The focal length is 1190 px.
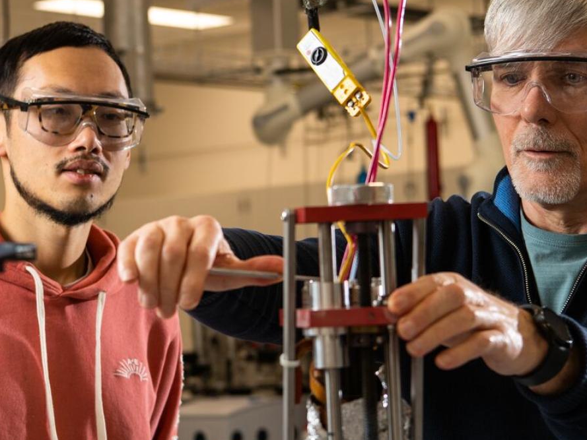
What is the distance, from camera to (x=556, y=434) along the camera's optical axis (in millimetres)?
1162

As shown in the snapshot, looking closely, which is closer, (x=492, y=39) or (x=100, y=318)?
(x=492, y=39)

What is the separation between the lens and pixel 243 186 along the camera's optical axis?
9436 millimetres

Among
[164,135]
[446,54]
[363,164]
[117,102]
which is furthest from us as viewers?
[164,135]

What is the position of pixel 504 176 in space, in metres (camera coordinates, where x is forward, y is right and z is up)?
(1.69, 0.30, 0.06)

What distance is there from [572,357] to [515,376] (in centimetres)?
6

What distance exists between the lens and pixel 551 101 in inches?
60.0

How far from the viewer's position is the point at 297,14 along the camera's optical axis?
18.0ft

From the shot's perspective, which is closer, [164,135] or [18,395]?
[18,395]

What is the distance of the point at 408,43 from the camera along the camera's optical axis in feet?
17.6

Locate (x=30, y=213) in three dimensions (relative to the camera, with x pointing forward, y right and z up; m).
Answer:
(1.94, -0.43, 0.01)

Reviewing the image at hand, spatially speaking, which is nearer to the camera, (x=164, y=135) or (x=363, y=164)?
(x=363, y=164)

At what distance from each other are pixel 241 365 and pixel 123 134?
151 inches

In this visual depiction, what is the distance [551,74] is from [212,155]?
8.15 metres

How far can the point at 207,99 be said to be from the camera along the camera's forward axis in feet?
31.7

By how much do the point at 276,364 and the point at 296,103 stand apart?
121 centimetres

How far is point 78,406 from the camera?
1.83 m

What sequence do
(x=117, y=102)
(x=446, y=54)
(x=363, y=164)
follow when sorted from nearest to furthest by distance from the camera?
(x=117, y=102)
(x=446, y=54)
(x=363, y=164)

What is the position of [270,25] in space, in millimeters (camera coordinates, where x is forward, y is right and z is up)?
(5515, -107, 897)

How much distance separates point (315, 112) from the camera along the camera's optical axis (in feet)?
24.8

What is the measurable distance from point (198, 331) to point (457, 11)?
6.48ft

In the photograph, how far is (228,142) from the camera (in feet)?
31.3

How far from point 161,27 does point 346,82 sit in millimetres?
7583
